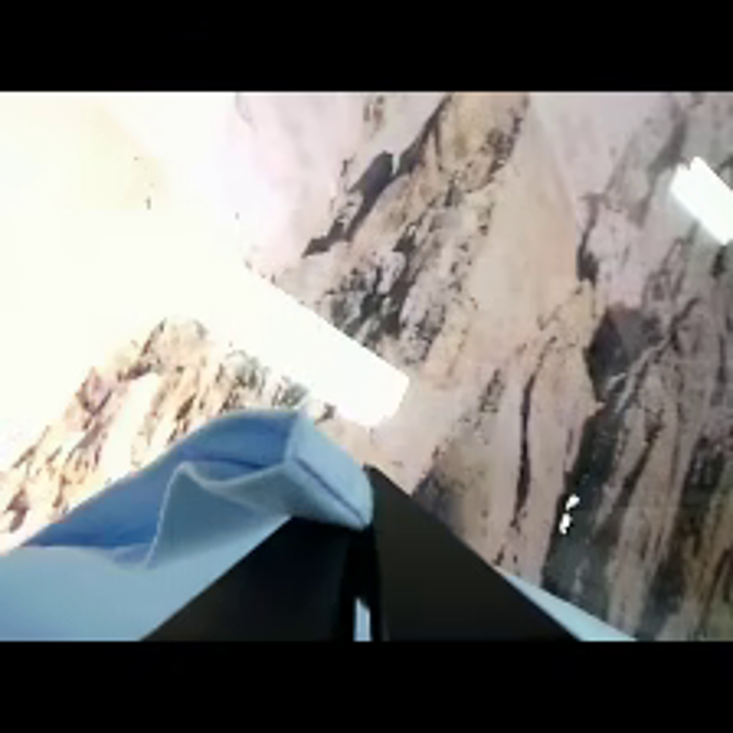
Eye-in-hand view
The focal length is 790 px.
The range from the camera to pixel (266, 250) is 16.9in.
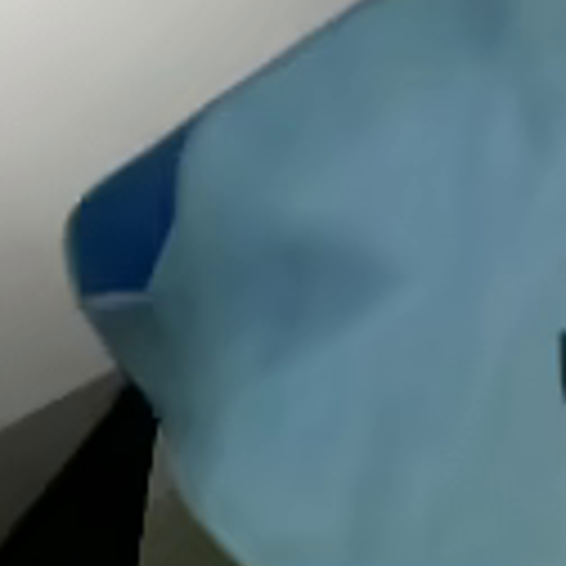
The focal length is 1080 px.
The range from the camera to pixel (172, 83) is 7.9in.
